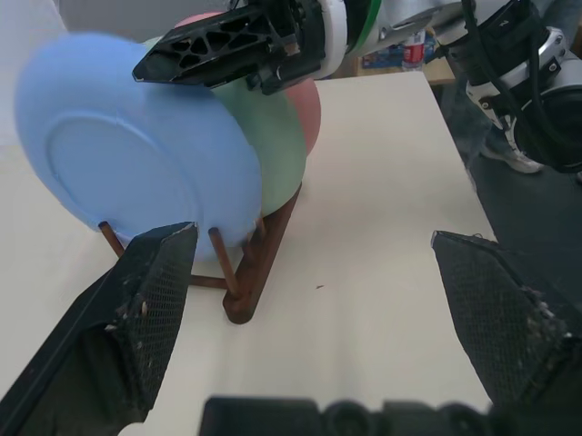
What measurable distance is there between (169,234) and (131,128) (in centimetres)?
13.4

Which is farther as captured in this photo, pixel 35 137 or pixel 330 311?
pixel 330 311

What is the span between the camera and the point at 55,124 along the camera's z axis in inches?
8.13

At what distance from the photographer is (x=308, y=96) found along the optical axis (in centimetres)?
32.0

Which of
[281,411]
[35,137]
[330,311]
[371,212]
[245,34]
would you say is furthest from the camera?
[371,212]

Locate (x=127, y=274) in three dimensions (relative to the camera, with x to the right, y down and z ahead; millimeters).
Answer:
(-31, 11, 69)

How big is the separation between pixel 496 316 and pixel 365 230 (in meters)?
0.289

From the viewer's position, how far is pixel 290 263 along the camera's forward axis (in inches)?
13.43

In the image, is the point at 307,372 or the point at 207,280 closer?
the point at 307,372

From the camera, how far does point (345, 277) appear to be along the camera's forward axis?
320mm

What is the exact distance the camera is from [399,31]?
0.222m

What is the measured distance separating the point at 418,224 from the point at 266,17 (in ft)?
0.830

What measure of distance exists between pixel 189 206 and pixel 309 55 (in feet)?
0.377

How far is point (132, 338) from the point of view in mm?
62

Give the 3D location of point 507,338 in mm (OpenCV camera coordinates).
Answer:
(43, 23, 70)

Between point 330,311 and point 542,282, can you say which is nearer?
point 542,282

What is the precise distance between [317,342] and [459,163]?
280mm

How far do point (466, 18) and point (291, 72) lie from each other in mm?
153

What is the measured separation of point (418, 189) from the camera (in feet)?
1.296

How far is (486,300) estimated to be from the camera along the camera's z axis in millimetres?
77

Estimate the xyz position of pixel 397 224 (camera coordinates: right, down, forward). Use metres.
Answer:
(0.107, 0.005, 0.359)

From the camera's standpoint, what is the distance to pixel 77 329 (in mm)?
58

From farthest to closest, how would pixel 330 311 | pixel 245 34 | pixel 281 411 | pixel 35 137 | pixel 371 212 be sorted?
pixel 371 212 → pixel 330 311 → pixel 35 137 → pixel 245 34 → pixel 281 411
